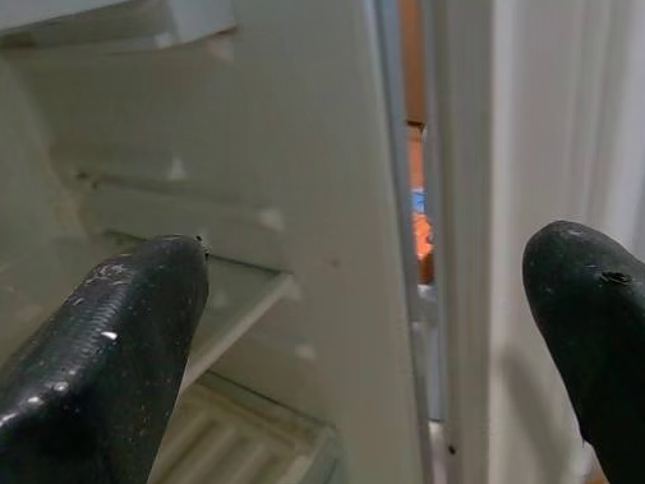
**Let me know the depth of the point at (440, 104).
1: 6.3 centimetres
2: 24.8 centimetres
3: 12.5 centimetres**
2: 24.8 centimetres

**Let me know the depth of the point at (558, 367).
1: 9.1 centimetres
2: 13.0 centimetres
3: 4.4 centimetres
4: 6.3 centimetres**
1: 9.1 centimetres

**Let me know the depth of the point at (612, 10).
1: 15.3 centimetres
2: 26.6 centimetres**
1: 15.3 centimetres

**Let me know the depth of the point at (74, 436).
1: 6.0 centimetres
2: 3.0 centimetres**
1: 6.0 centimetres

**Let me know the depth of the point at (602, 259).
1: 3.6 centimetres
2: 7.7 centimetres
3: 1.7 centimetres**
2: 7.7 centimetres

